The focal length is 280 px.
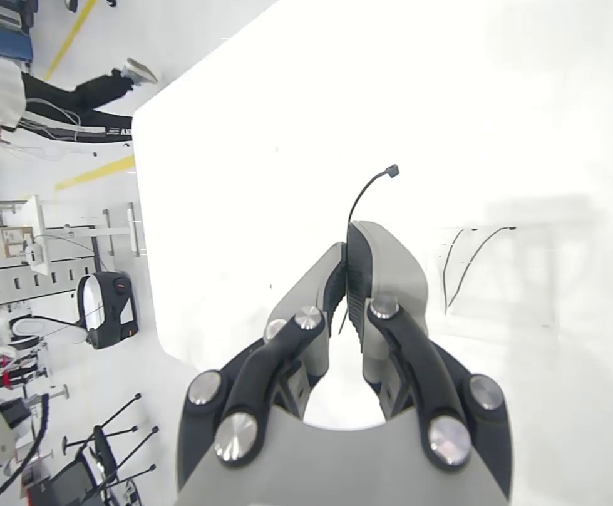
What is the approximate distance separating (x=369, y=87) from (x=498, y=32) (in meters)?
0.120

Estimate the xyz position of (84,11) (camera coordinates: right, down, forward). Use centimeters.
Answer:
(-193.8, -215.9, 268.1)

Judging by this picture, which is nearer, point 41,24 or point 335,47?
point 335,47

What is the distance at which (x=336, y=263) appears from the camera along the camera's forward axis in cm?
11.1

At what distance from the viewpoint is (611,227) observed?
0.170m

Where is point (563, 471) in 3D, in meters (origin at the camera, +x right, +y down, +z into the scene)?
(0.217, 0.184, 0.215)

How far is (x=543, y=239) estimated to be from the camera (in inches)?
7.80

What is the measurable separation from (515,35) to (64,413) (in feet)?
19.493

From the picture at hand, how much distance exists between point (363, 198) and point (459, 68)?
150 mm

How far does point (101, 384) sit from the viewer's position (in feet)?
12.474

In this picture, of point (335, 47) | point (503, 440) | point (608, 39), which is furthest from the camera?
point (335, 47)

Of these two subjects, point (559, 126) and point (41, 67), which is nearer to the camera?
point (559, 126)

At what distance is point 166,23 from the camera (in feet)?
6.012

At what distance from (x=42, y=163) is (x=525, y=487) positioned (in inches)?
220.26

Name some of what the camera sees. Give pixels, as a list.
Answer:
- thin black zip tie (393, 171)

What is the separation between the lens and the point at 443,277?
0.853ft

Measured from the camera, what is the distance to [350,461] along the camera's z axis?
5.6 centimetres

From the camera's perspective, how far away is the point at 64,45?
3.126m
